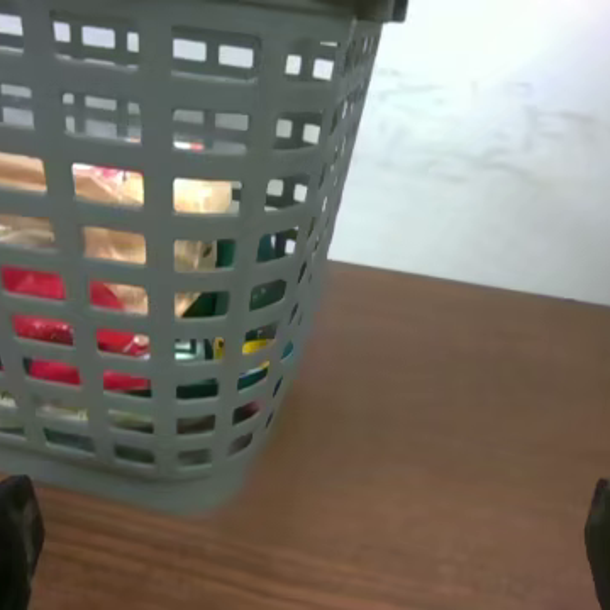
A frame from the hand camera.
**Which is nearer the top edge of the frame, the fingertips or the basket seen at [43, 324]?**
the basket seen at [43, 324]

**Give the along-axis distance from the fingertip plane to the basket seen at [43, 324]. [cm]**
13.9 cm

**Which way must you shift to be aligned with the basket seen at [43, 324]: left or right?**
left

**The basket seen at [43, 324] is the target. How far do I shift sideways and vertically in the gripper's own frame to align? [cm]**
left 11.9 cm / down 3.5 cm

